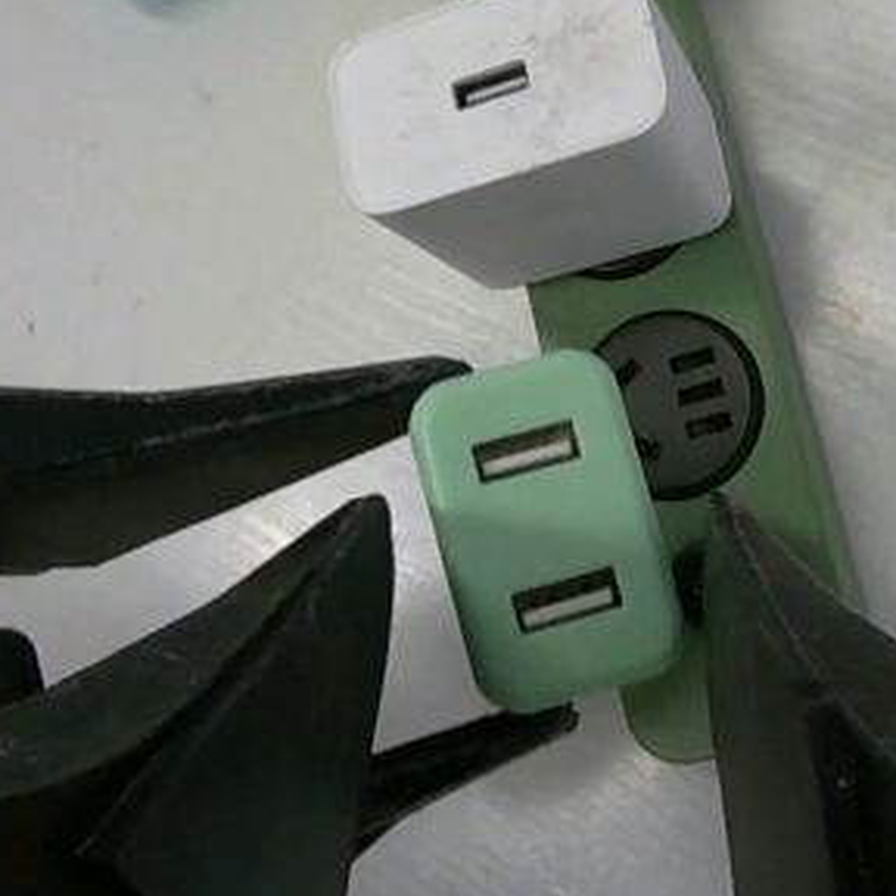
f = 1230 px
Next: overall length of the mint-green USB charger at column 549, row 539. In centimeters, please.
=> I'd guess 3.8 cm.
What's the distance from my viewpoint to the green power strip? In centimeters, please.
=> It's about 23.4 cm away.
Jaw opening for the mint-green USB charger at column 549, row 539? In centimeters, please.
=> I'd say 2.5 cm.
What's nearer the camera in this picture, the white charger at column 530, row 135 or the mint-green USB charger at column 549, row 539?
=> The mint-green USB charger is nearer.
